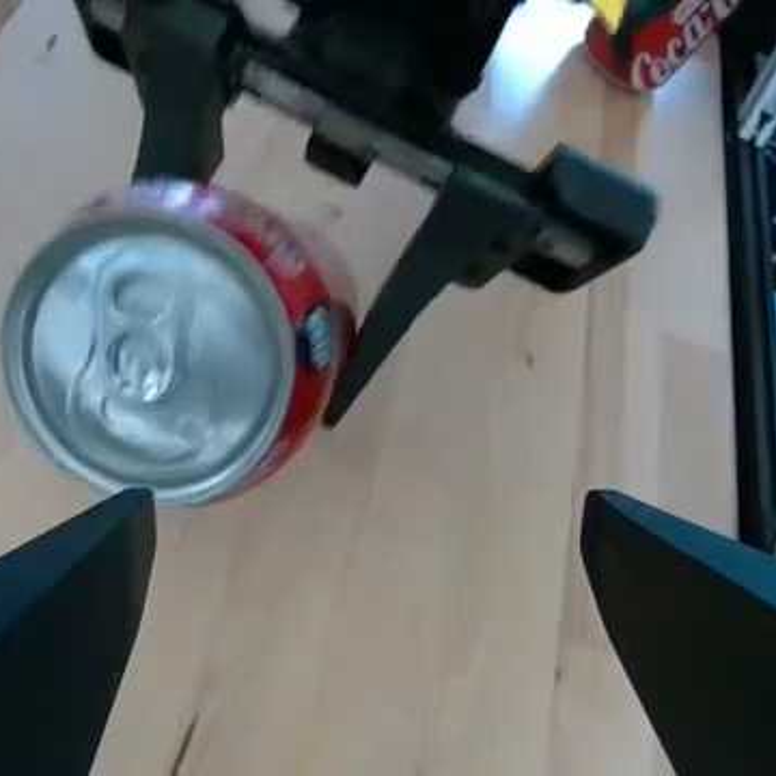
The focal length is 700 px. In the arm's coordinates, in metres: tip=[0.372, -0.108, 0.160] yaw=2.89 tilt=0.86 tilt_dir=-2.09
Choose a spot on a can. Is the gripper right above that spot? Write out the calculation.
Can: at (177, 341)
Spot straight below the gripper: (195, 647)
Gap right in the image ≈ -0.028 m
Gap up in the image ≈ 0.048 m
Image right, in the arm's axes = (cos(yaw), sin(yaw)) = (cos(2.89), sin(2.89)) = (-0.969, 0.249)
Image up, in the arm's axes = (-sin(yaw), cos(yaw)) = (-0.249, -0.969)
Move = gap right · image right + gap up · image up = -0.028 · (-0.969, 0.249) + 0.048 · (-0.249, -0.969) = (0.015, -0.053) m
New position = tip + move = (0.372, -0.108) + (0.015, -0.053) = (0.387, -0.161) m
Length of the move = √(0.015² + (-0.053)²) = 0.055 m
Lined up (within 0.02 m)? 0.055 ≥ 0.02, so no
